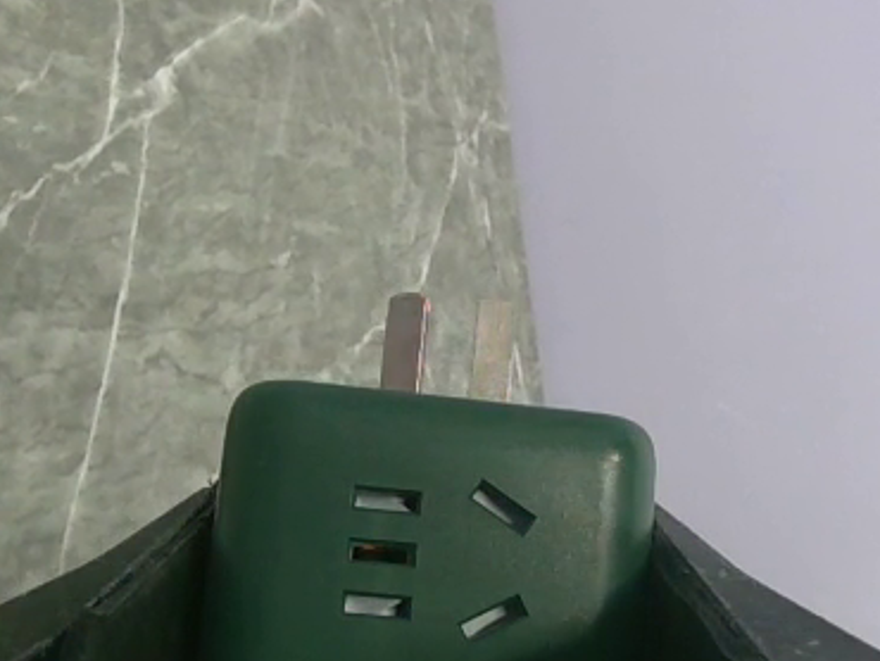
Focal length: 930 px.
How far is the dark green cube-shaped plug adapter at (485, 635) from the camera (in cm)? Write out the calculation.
Actual size ≈ 5.3 cm
Edges: (204, 612), (640, 648)
Size in pixels = √((640 − 204)² + (648 − 612)²) = 437 px
Depth = focal length × actual size / size in pixels = 930 × 5.3 / 437 = 11.3 cm
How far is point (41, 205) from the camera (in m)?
0.365
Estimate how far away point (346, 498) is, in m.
0.112
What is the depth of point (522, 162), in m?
0.767
